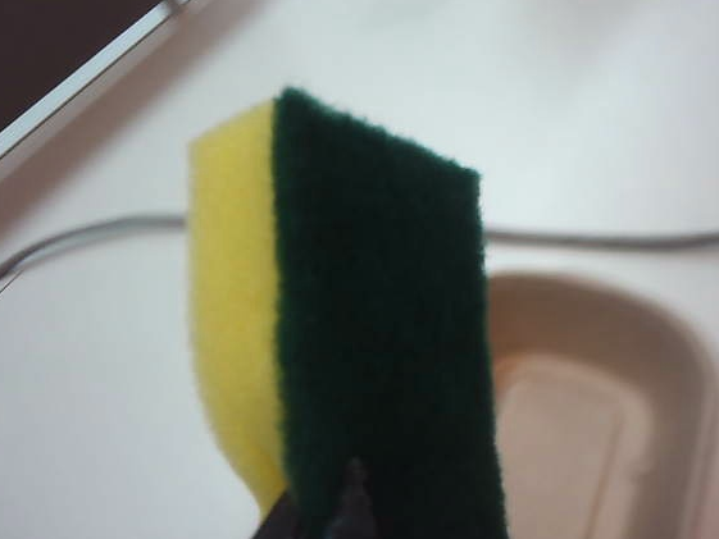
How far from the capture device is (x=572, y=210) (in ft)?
0.983

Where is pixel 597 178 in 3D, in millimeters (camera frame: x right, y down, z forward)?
(128, -49, 307)

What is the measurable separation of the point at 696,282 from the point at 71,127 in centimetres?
44.5

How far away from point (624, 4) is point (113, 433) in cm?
40.6

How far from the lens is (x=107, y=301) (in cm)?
34.8

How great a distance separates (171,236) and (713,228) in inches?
11.85

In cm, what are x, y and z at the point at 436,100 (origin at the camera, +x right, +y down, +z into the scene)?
(5.0, -11.0, 37.5)

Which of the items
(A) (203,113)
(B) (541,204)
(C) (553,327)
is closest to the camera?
(C) (553,327)

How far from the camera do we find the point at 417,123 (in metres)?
0.368

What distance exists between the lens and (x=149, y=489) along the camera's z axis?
27.4 cm

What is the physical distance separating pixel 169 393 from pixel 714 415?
24.8cm

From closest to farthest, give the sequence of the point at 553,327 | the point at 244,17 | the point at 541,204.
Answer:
1. the point at 553,327
2. the point at 541,204
3. the point at 244,17

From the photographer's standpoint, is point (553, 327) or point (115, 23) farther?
point (115, 23)

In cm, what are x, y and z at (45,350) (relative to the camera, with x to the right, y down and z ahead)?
(-17.8, 4.6, 33.9)

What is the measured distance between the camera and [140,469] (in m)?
0.281

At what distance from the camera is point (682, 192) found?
28.8 centimetres

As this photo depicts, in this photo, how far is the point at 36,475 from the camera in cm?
29.4

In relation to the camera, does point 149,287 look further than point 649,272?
Yes

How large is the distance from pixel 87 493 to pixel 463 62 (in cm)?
33.5

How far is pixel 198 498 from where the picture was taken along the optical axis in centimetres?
26.5

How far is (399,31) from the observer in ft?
1.403

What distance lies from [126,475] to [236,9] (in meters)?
0.391

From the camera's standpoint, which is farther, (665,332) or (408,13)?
(408,13)
